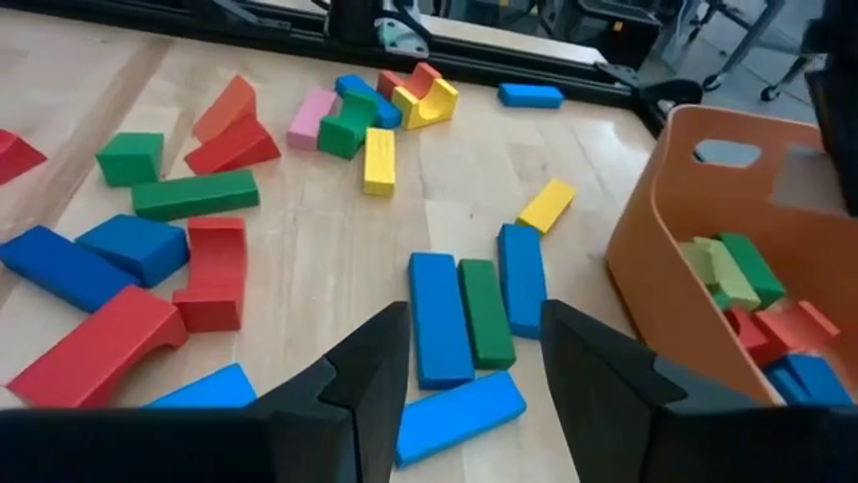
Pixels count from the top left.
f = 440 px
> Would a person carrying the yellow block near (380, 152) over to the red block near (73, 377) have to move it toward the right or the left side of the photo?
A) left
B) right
A) left
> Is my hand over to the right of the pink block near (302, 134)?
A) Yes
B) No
A) Yes
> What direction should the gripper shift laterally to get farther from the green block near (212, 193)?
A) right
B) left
A) right
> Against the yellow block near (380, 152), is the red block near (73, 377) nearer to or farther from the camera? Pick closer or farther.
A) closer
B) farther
A) closer
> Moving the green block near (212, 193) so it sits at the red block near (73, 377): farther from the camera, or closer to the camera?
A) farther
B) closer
B) closer
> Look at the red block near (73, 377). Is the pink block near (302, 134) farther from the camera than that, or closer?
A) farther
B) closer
A) farther
